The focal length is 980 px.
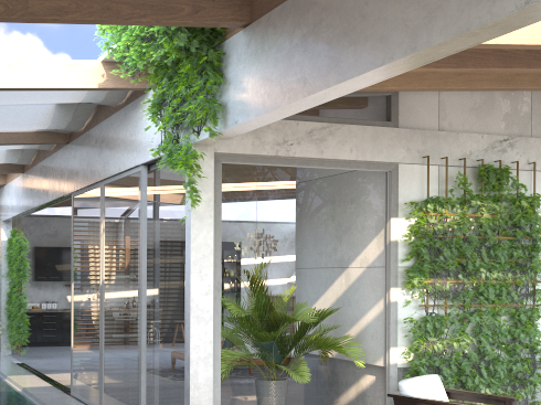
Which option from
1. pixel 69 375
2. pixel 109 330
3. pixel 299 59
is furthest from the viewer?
pixel 69 375

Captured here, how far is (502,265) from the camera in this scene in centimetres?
935

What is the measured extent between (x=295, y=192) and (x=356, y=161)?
0.66 m

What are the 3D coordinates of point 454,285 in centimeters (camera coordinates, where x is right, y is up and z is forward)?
(172, -78, 918)

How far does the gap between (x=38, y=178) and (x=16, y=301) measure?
12.5 feet

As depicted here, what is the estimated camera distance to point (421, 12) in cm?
497

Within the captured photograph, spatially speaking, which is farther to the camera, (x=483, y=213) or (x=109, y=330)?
(x=109, y=330)

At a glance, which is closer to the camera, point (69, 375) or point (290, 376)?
point (290, 376)

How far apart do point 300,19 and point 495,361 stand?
4.41 metres

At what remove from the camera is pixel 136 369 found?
32.6 feet

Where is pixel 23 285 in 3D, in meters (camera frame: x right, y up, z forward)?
(-4.80, -1.61, 18.91)

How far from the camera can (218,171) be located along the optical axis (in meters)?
8.49

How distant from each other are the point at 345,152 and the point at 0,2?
354cm

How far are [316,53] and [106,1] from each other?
1646mm

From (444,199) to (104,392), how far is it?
4672 mm

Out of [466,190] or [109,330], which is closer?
[466,190]

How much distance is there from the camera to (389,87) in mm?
8602

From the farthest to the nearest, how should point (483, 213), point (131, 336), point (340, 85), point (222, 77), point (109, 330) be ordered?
point (109, 330), point (131, 336), point (483, 213), point (222, 77), point (340, 85)

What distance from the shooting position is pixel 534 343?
9.40 m

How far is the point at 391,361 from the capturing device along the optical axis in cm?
901

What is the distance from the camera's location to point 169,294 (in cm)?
920

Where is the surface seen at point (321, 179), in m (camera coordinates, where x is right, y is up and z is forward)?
(0.46, 0.21, 8.92)

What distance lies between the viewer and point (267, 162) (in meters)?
8.67
